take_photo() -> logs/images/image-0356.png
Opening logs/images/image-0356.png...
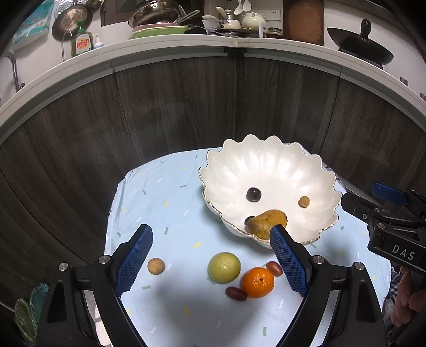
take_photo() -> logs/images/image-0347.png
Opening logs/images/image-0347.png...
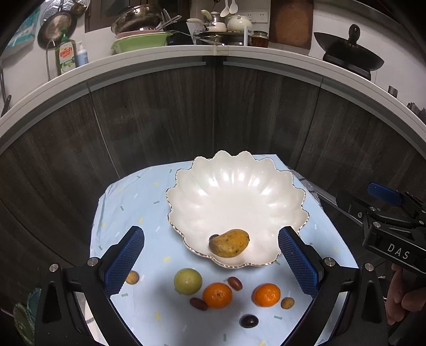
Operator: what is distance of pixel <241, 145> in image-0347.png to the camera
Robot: Roughly 638 millimeters.
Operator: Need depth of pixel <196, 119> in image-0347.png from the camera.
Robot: Roughly 591 millimeters.
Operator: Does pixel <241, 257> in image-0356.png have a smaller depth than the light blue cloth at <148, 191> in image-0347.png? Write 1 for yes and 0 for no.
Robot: 1
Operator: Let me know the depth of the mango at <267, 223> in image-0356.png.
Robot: Roughly 233 millimeters.
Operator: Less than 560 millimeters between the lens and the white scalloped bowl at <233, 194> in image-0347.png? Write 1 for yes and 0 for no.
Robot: 1
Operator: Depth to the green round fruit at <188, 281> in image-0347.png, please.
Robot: Roughly 216 millimeters.
